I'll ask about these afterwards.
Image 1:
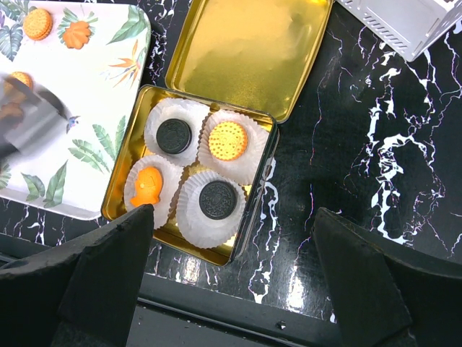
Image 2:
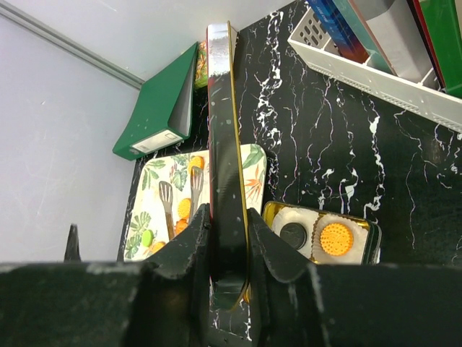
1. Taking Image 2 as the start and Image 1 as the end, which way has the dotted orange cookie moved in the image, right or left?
left
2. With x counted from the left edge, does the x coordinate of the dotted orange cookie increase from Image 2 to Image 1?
no
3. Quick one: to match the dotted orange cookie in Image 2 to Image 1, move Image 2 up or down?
up
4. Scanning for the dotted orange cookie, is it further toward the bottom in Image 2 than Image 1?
yes
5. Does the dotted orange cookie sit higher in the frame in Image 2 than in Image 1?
no
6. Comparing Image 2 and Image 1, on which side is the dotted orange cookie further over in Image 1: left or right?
left
